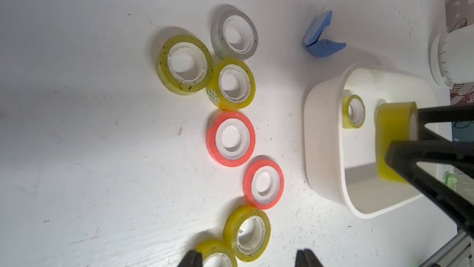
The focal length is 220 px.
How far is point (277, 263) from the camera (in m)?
0.262
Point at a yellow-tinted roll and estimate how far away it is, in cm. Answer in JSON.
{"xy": [248, 246], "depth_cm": 23.2}
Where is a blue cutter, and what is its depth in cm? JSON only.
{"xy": [325, 47], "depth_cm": 28.5}
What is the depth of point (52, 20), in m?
0.162
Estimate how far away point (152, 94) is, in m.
0.196
